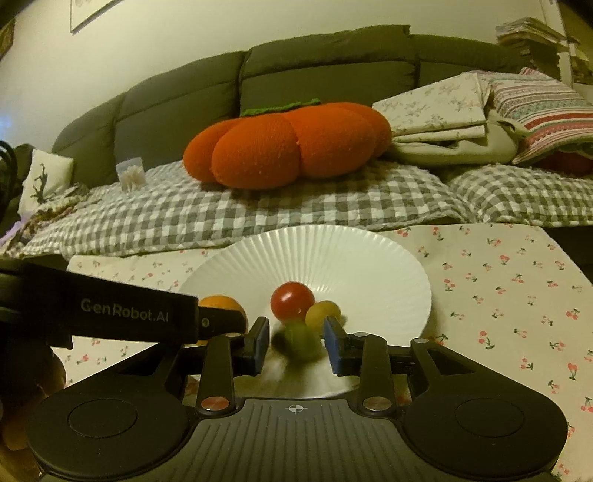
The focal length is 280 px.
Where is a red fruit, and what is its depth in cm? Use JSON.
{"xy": [291, 300], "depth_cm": 21.9}
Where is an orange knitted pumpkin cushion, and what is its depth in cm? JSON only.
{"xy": [266, 151], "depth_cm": 33.6}
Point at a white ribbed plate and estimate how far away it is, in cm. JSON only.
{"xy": [380, 287], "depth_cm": 22.8}
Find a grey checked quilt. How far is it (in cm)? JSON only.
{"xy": [174, 213], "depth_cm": 39.8}
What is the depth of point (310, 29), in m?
0.802
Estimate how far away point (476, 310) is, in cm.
20.6
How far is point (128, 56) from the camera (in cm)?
87.4
